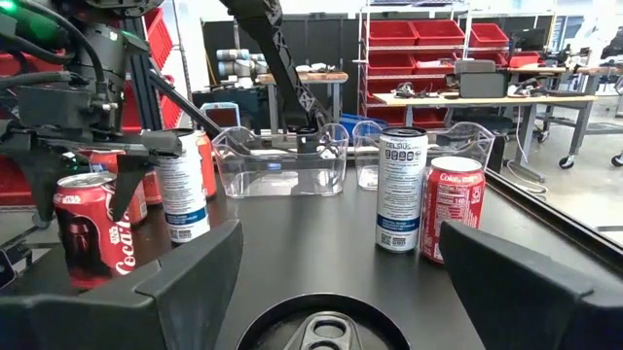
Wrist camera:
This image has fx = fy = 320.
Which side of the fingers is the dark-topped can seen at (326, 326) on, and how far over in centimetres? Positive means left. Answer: 0.6
